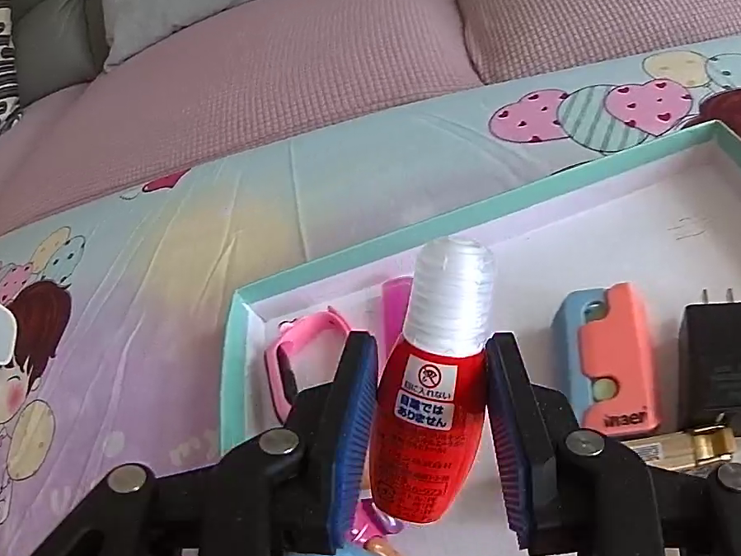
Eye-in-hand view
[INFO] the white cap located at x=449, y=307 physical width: 1.9 centimeters
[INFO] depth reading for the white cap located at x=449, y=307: 11.3 centimeters
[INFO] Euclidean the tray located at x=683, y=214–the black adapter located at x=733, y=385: 11.6 centimeters
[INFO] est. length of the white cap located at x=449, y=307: 2.8 centimeters
